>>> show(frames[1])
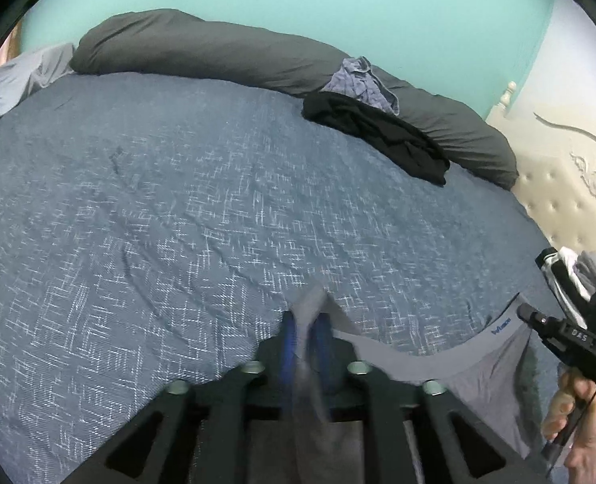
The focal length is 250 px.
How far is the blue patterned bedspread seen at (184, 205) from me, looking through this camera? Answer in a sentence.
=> The distance from the camera to the blue patterned bedspread seen at (184, 205) comes out to 21.2 centimeters.
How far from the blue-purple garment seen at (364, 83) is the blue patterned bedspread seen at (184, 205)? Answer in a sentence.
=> Taking depth into account, the blue patterned bedspread seen at (184, 205) and the blue-purple garment seen at (364, 83) are 63.5 centimeters apart.
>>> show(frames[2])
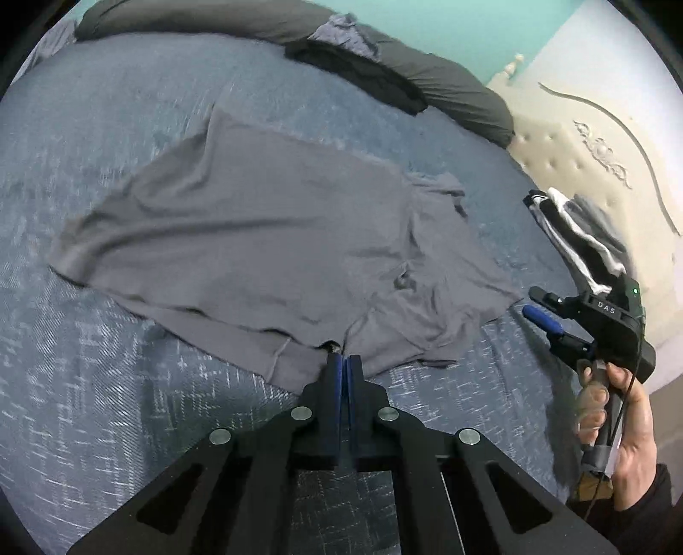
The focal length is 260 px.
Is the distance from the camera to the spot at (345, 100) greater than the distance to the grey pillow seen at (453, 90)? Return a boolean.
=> false
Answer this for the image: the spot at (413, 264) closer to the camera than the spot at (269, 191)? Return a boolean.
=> false
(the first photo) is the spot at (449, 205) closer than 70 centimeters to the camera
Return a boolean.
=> true
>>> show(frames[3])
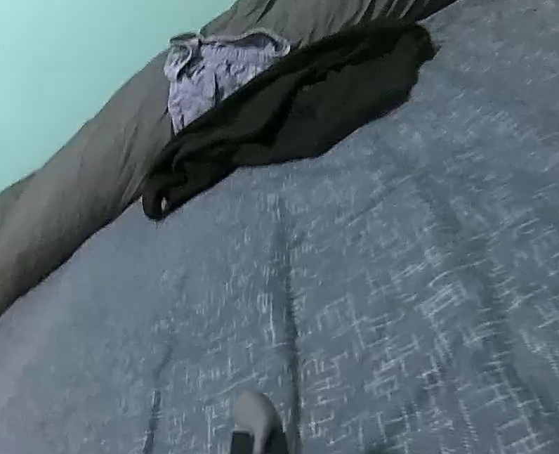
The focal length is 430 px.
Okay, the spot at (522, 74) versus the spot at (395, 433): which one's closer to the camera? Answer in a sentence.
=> In the comparison between the spot at (522, 74) and the spot at (395, 433), the closer to the camera is the spot at (395, 433).
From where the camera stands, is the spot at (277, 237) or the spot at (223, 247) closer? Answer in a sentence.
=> In the comparison between the spot at (277, 237) and the spot at (223, 247), the closer to the camera is the spot at (277, 237).
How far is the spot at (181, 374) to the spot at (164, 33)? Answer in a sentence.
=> The straight-line distance between the spot at (181, 374) and the spot at (164, 33) is 91.6 centimeters.
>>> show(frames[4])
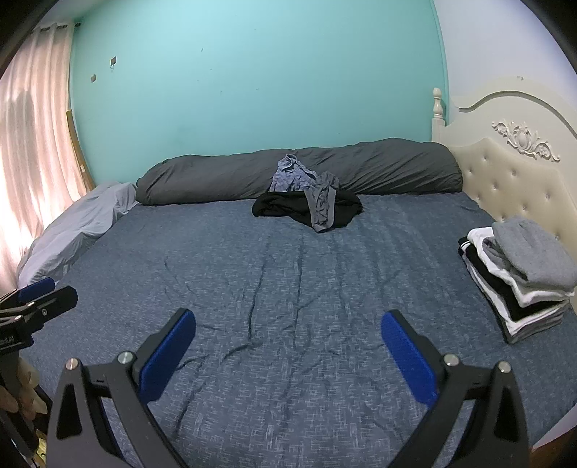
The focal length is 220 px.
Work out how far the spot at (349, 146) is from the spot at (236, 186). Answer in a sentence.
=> The distance from the spot at (349, 146) to the spot at (236, 186) is 63.6 centimeters.
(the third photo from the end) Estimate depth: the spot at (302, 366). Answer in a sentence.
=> The spot at (302, 366) lies at roughly 13.0 centimeters from the camera.
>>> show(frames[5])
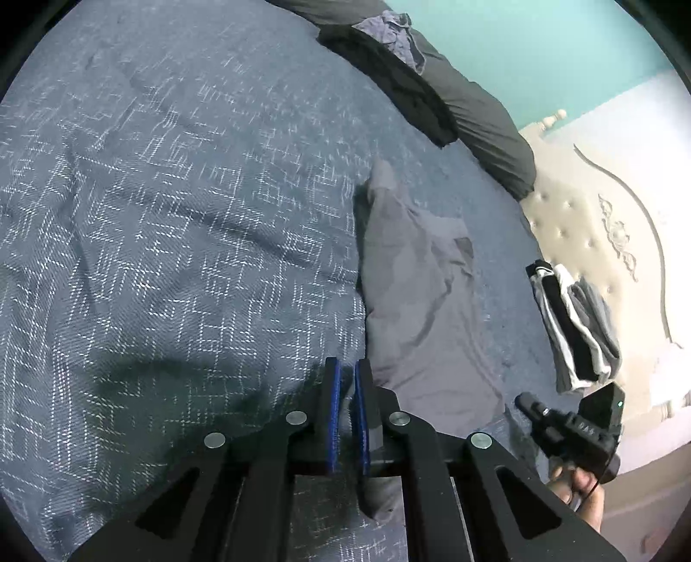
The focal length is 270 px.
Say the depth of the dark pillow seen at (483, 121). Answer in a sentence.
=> Relative to the camera, the dark pillow seen at (483, 121) sits at a depth of 67.4 centimeters.
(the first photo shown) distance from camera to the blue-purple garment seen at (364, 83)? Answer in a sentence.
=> Seen from the camera, the blue-purple garment seen at (364, 83) lies at a depth of 58.7 centimeters.
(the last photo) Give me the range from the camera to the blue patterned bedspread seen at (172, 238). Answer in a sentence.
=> The distance between the lens and the blue patterned bedspread seen at (172, 238) is 9.4 centimeters.
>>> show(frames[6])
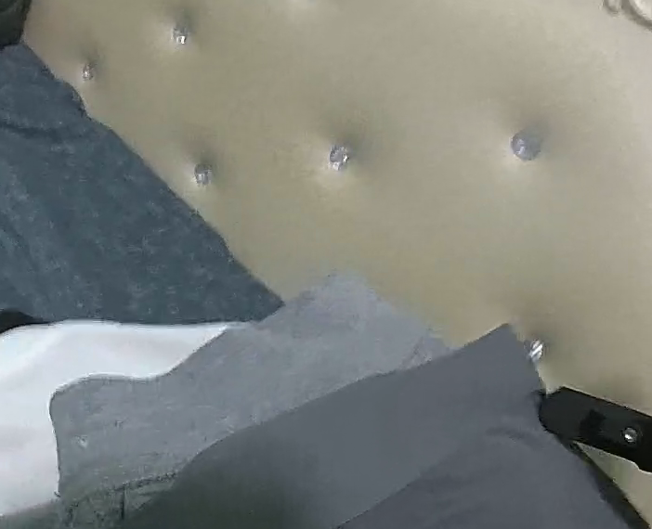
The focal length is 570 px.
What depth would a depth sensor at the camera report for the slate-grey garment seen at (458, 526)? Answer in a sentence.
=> The z-distance from the camera to the slate-grey garment seen at (458, 526) is 14.2 centimeters.
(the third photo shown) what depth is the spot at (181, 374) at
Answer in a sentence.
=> The spot at (181, 374) sits 27.5 centimeters from the camera.
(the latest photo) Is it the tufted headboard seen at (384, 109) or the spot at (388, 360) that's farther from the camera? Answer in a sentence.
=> Comparing the tufted headboard seen at (384, 109) with the spot at (388, 360), the object at greater depth is the tufted headboard seen at (384, 109).
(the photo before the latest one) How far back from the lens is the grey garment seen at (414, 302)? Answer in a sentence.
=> From the lens, the grey garment seen at (414, 302) is about 18.9 centimeters away.
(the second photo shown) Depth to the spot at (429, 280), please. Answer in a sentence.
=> The camera sees the spot at (429, 280) at a depth of 19.6 centimeters.
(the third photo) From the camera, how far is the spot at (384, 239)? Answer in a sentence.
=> As far as I can tell, the spot at (384, 239) is 26.0 centimeters from the camera.
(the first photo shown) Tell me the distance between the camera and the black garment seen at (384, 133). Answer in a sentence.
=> As far as I can tell, the black garment seen at (384, 133) is 51.9 centimeters from the camera.
